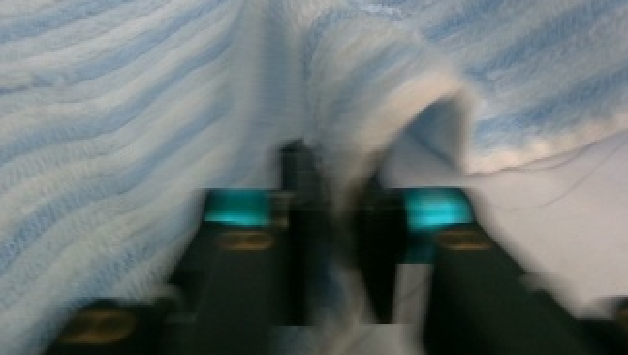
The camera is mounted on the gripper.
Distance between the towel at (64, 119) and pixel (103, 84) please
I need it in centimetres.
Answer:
Roughly 2.0 cm.
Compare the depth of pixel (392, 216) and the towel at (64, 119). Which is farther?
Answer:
The towel at (64, 119) is deeper.
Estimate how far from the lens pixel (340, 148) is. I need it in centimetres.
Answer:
Pixel (340, 148) sits about 9.9 cm away.
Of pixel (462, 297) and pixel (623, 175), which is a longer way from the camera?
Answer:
The more distant is pixel (623, 175).
